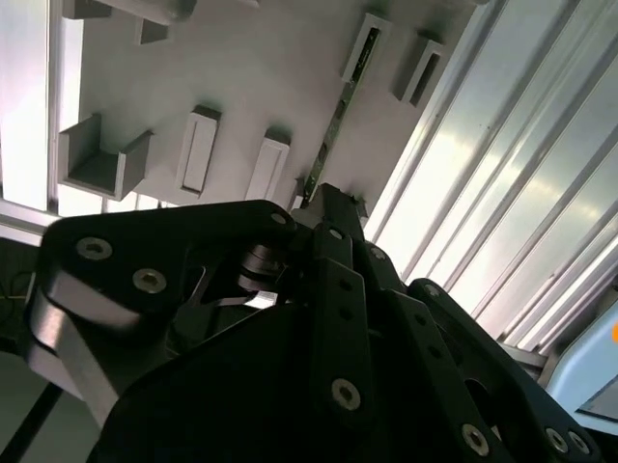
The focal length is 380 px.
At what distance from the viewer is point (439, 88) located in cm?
24.2

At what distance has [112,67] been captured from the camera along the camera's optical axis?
22.9 cm

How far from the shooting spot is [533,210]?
0.285m

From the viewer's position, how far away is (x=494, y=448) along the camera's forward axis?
66 mm

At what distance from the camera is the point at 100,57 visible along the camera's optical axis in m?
0.226

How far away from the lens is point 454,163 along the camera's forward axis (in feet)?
0.878

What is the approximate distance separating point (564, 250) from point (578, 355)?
95mm

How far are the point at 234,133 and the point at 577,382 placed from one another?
0.361 meters

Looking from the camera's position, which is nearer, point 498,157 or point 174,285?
point 174,285

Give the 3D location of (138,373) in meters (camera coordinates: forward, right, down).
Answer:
(0.069, -0.031, 0.026)

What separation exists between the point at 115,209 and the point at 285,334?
0.840ft

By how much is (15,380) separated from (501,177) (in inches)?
74.24

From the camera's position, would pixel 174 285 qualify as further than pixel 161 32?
No

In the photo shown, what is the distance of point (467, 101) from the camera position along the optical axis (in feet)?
0.807

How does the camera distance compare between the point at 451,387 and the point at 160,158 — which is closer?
the point at 451,387

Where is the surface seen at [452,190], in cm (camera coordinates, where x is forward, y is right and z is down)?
(27.8, 10.6, -2.8)

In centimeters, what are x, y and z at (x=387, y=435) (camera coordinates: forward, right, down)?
(7.0, 1.5, 3.8)

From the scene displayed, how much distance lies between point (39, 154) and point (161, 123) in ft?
0.323

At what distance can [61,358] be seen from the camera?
76 mm

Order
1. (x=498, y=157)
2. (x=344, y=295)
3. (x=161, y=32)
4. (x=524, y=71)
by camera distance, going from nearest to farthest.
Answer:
(x=344, y=295)
(x=161, y=32)
(x=524, y=71)
(x=498, y=157)

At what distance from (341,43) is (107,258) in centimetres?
19.6

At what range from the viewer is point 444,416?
6.8 centimetres

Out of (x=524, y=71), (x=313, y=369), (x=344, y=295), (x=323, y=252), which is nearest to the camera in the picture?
(x=313, y=369)
